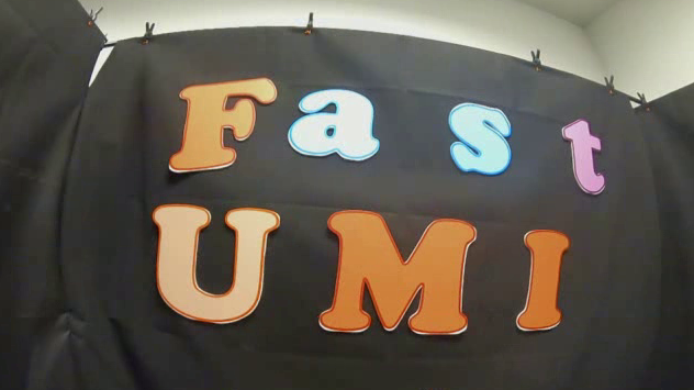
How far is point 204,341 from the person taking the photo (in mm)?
648

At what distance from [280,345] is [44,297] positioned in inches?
21.37

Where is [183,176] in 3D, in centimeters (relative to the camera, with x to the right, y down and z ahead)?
(-37.6, -5.9, 75.4)

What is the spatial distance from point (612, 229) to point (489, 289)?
1.456 ft

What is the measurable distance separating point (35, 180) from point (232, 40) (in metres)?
0.671

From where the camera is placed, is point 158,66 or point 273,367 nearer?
point 273,367

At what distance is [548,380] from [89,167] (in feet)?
4.211

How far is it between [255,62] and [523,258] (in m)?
0.870

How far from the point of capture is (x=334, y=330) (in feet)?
2.186

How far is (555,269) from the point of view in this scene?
0.725 metres

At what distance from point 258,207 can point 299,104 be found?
0.292 metres

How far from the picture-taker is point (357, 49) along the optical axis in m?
0.880

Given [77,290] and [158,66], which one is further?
[158,66]

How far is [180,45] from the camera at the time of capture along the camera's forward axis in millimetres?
877

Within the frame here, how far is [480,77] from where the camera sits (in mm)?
874

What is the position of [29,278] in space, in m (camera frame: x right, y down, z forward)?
(-0.645, 0.162, 0.474)

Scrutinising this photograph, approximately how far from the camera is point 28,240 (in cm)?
49.4

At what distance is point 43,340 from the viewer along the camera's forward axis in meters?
0.462

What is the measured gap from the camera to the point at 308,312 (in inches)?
26.65

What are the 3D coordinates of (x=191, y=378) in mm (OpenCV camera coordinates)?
(-347, 455, 625)
